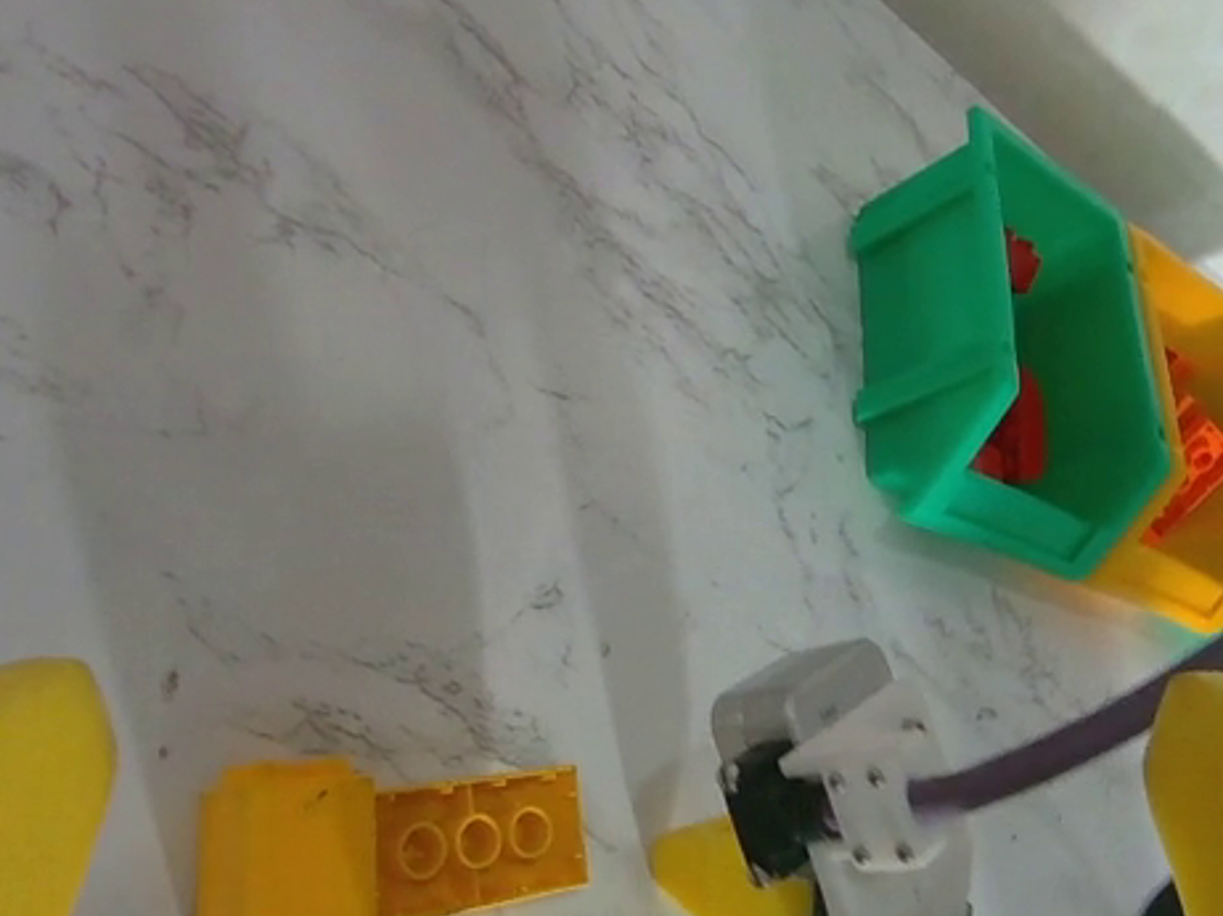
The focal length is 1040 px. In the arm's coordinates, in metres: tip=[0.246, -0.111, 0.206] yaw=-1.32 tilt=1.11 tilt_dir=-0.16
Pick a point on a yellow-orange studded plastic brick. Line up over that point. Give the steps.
Yellow-orange studded plastic brick: pixel (464, 843)
Where the gripper would land: (93, 809)
Gap right in the image ≈ 0.088 m
Gap up in the image ≈ -0.004 m
Image right, in the arm's axes = (cos(yaw), sin(yaw)) = (cos(-1.32), sin(-1.32)) = (0.248, -0.969)
Image up, in the arm's axes = (-sin(yaw), cos(yaw)) = (0.969, 0.248)
Move = gap right × image right + gap up × image up = 0.088 × (0.248, -0.969) + (-0.004) × (0.969, 0.248) = (0.018, -0.086) m
Target = tip + move = (0.246, -0.111) + (0.018, -0.086) = (0.264, -0.197) m
Length of the move = √(0.018² + (-0.086)²) = 0.088 m
Lined up before the move (within 0.02 m)? 0.088 ≥ 0.02, so no
